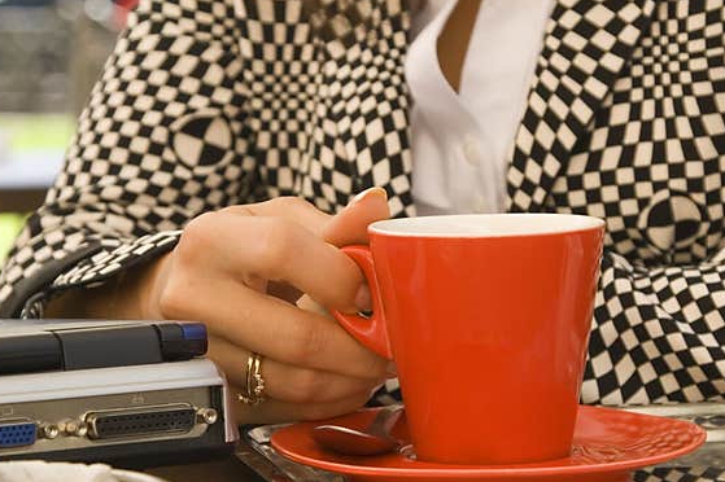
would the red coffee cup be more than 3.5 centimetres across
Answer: yes
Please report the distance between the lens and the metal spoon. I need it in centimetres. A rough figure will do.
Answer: 88
